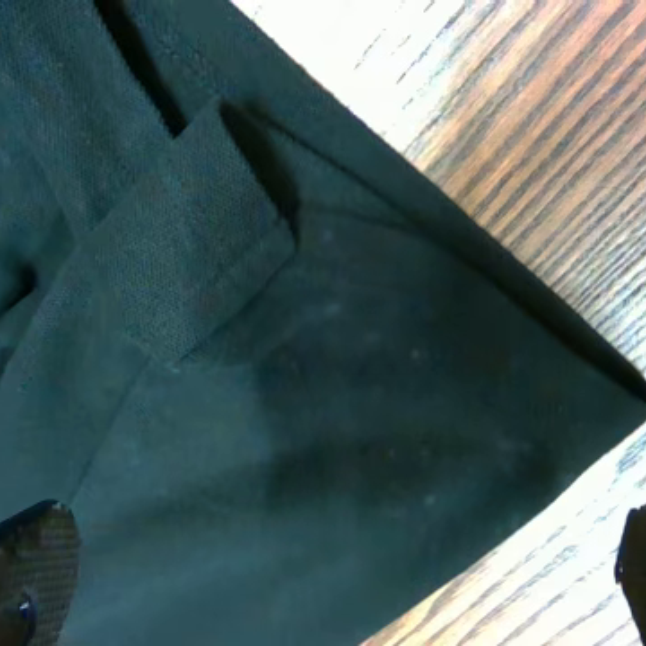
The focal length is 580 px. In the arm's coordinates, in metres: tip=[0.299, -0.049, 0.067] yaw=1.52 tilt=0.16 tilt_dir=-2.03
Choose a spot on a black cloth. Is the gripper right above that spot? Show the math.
Black cloth: at (187, 384)
Spot straight below the gripper: (386, 354)
Offset right in the picture ~ -0.057 m
Offset up in the picture ~ -0.012 m
Picture right, in the arm's axes = (cos(yaw), sin(yaw)) = (cos(1.52), sin(1.52)) = (0.051, 0.999)
Picture up, in the arm's axes = (-sin(yaw), cos(yaw)) = (-0.999, 0.051)
Move = offset right * picture right + offset up * picture up = -0.057 * (0.051, 0.999) + (-0.012) * (-0.999, 0.051) = (0.009, -0.058) m
Goal = tip + move = (0.299, -0.049) + (0.009, -0.058) = (0.308, -0.107) m
Length of the move = sqrt(0.009**2 + (-0.058)**2) = 0.059 m
Lined up (within 0.02 m)? 0.059 >= 0.02, so no
